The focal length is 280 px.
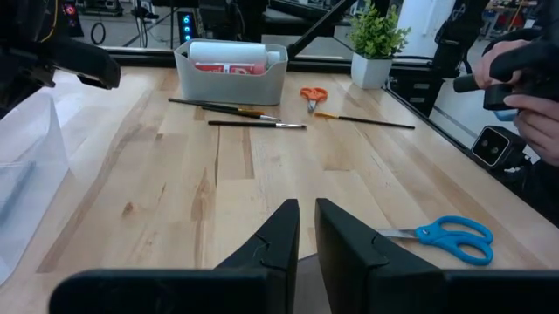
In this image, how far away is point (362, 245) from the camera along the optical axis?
6.9cm

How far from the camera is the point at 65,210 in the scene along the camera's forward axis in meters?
0.259

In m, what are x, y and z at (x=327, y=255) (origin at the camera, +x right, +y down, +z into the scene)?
(0.014, 0.030, 0.088)

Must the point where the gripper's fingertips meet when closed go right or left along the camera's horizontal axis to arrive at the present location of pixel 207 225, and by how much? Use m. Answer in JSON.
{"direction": "left", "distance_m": 0.078}

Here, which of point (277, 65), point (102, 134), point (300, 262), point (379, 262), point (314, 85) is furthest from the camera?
point (314, 85)

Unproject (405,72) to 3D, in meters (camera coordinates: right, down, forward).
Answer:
(0.299, -0.210, 0.681)

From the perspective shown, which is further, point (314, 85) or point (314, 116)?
point (314, 85)

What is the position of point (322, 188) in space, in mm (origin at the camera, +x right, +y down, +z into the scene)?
(45, 32, 313)

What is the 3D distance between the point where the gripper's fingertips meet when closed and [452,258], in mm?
200

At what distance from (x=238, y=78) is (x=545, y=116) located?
1.292 ft

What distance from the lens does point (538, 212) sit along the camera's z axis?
30.2cm

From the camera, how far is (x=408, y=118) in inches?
19.19

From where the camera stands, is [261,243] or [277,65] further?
[277,65]

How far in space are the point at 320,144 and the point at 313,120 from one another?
7.4 centimetres

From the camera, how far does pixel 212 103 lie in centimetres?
48.7

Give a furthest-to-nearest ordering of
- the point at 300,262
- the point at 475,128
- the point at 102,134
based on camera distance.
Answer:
the point at 475,128 → the point at 102,134 → the point at 300,262

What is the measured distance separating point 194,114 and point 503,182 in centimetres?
43.0

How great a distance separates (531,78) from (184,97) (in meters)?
0.477

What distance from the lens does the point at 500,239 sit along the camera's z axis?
266 millimetres

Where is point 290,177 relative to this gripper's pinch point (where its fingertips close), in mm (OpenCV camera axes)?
(-1, 2, 217)

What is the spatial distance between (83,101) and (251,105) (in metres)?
0.272

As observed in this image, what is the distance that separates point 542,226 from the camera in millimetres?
284

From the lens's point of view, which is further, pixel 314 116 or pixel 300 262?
pixel 314 116

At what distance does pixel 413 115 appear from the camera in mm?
496

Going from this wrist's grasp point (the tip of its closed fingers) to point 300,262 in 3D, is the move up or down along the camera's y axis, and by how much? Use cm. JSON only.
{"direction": "down", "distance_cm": 6.0}

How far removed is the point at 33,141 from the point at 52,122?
0.364 feet

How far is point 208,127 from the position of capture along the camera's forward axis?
0.411 meters
